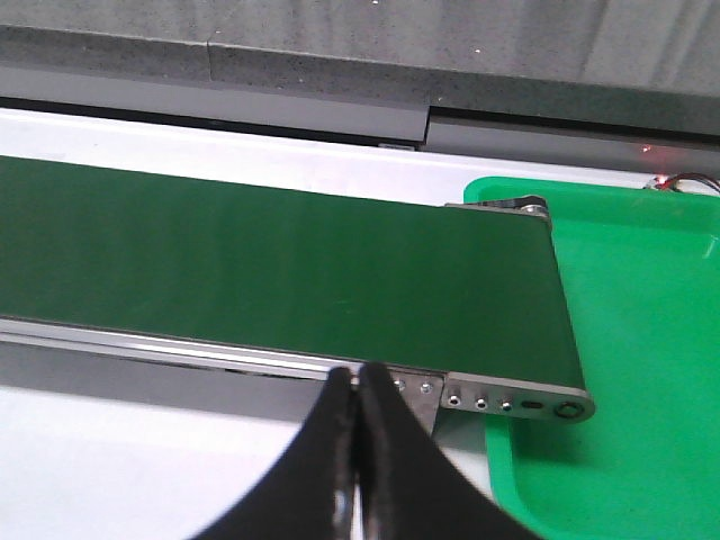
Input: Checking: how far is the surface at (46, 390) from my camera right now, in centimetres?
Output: approximately 35.7 cm
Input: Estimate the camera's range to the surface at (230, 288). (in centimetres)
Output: approximately 33.9 cm
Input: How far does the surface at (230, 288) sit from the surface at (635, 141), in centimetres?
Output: approximately 44.6 cm
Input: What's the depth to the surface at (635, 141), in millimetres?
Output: approximately 566 mm
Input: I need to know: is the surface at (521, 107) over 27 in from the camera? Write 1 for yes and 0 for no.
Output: 0
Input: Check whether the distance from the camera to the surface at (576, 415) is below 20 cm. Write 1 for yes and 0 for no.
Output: 0
